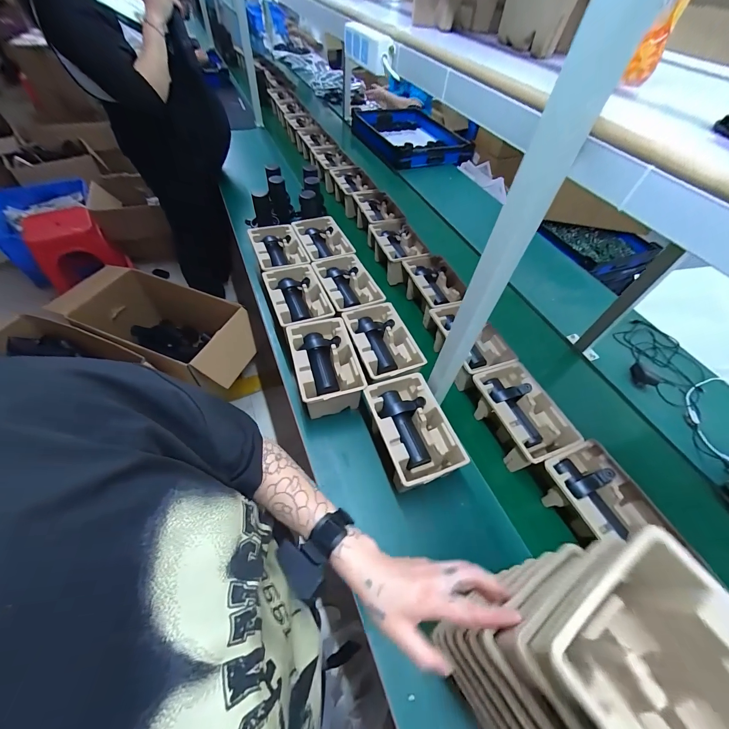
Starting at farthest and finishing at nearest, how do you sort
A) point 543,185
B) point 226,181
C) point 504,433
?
1. point 226,181
2. point 504,433
3. point 543,185

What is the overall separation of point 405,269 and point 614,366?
2.261 ft

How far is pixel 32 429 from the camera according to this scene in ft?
0.598

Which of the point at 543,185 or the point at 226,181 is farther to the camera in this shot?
the point at 226,181

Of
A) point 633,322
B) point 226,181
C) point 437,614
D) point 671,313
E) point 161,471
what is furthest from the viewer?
point 226,181

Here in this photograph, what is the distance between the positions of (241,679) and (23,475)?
188 millimetres

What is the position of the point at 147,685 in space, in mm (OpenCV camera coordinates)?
(-115, 170, 166)

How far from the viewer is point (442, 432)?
655 millimetres

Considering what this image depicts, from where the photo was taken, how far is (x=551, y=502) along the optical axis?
2.177 ft

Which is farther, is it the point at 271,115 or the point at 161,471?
the point at 271,115

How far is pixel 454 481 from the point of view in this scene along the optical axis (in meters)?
0.761

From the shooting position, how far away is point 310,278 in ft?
2.948

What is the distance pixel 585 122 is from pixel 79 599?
54.3 cm

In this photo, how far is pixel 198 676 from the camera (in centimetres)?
18.9

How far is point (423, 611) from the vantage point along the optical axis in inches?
12.11

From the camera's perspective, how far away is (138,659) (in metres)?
0.167

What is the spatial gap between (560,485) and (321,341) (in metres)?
0.592

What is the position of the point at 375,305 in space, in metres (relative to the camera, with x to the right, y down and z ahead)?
(0.030, -0.160, 0.853)

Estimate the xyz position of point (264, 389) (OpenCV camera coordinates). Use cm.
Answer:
(-54.3, 13.4, 170.3)

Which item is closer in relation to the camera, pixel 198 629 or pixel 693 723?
pixel 198 629

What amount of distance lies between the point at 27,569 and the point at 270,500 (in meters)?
0.252

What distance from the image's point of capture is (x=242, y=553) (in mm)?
256

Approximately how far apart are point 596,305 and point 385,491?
963 millimetres
